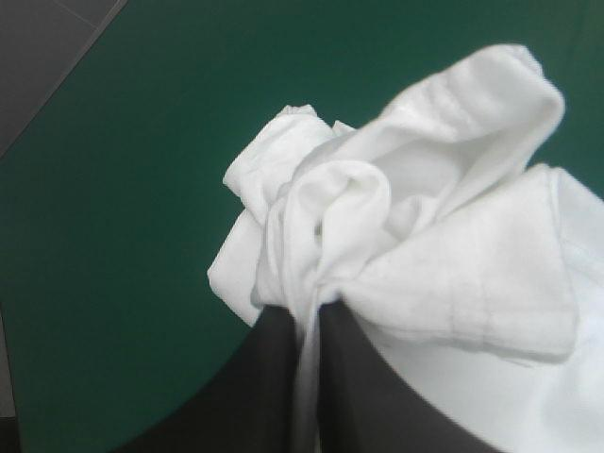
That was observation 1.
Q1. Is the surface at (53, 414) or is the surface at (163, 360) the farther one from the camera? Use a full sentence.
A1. Between the surface at (163, 360) and the surface at (53, 414), the one that lies farther from the camera is the surface at (53, 414).

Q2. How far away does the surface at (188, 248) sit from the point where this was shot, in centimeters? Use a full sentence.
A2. From the viewpoint of this photo, the surface at (188, 248) is 38.7 cm away.

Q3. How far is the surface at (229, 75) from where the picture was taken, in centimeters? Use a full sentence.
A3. The surface at (229, 75) lies at roughly 41.6 cm from the camera.

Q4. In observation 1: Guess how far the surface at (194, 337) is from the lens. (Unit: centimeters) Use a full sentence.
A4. As far as I can tell, the surface at (194, 337) is 35.1 cm from the camera.

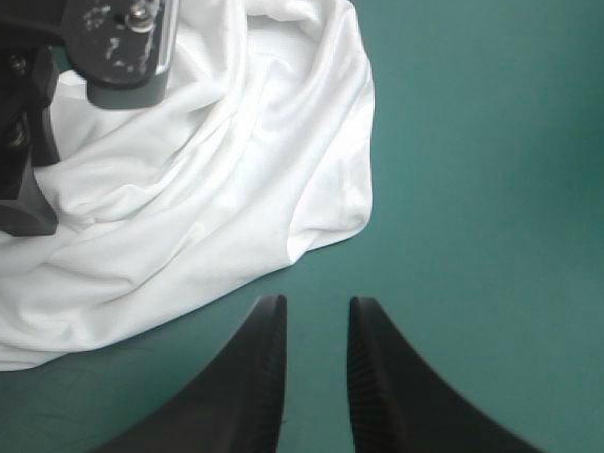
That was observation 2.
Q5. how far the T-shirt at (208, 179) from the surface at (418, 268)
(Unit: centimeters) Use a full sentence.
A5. The real-world distance between the T-shirt at (208, 179) and the surface at (418, 268) is approximately 15.6 cm.

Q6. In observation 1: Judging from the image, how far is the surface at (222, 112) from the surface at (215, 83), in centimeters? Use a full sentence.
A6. A straight line from the surface at (222, 112) to the surface at (215, 83) would be 3.6 cm long.

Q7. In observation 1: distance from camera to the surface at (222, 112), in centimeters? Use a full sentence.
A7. The z-distance from the camera to the surface at (222, 112) is 41.1 cm.

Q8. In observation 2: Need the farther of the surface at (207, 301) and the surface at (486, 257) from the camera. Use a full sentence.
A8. Comparing the surface at (486, 257) and the surface at (207, 301), the more distant object is the surface at (486, 257).

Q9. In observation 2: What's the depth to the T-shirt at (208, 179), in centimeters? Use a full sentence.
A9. From where the picture was taken, the T-shirt at (208, 179) is about 33.8 cm away.

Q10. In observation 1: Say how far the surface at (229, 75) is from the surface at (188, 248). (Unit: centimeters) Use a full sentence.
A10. Going straight from the surface at (229, 75) to the surface at (188, 248) covers 15.7 cm.

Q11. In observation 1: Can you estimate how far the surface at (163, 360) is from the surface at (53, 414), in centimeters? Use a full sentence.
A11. Going straight from the surface at (53, 414) to the surface at (163, 360) covers 15.7 cm.

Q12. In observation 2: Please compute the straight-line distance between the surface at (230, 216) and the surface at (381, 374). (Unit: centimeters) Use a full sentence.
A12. Between the surface at (230, 216) and the surface at (381, 374), the distance is 25.9 cm.

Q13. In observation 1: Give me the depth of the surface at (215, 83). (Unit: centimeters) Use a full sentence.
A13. Relative to the camera, the surface at (215, 83) sits at a depth of 42.8 cm.

